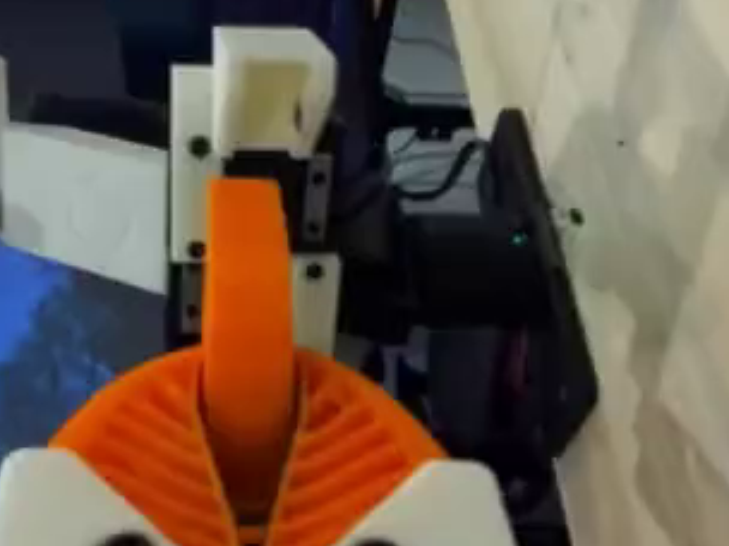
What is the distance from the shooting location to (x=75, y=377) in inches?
91.37

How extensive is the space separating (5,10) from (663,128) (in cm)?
317.6

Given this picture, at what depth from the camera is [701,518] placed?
337mm

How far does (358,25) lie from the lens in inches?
38.52

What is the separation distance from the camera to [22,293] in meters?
2.431

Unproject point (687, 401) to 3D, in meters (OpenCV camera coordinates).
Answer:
(0.120, 0.049, 0.351)

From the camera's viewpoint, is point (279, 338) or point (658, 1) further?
point (658, 1)

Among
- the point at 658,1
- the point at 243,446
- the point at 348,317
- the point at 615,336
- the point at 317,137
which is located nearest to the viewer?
the point at 243,446

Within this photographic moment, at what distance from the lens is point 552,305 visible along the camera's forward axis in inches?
18.00

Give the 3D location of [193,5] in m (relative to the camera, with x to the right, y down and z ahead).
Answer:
(-0.366, -0.569, 1.864)

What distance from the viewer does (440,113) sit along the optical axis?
1149 millimetres

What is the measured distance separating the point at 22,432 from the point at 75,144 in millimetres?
2060

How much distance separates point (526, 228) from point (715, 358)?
169 mm

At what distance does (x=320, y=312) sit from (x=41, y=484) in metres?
0.212

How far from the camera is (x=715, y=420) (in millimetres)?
331

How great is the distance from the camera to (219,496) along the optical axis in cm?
15.8

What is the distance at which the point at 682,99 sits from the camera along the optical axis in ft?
1.186

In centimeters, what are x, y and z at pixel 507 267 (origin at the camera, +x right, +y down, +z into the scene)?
(7.3, -0.3, 47.6)

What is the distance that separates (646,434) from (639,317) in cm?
4.9

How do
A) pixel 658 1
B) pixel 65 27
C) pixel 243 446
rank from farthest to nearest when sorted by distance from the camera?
pixel 65 27 > pixel 658 1 > pixel 243 446

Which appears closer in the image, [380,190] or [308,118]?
[308,118]

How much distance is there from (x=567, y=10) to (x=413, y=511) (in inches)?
15.03

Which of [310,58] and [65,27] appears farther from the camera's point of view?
[65,27]
